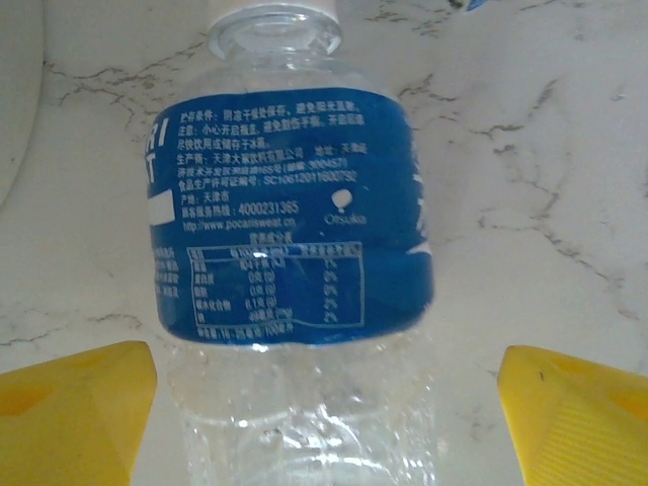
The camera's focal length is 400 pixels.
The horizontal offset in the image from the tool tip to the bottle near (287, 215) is 7 millimeters left.
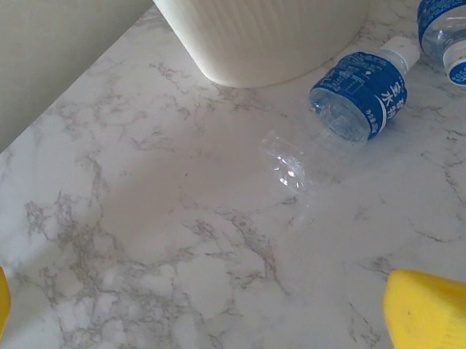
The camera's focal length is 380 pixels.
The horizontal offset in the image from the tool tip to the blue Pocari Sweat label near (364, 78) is 128 millimeters right.
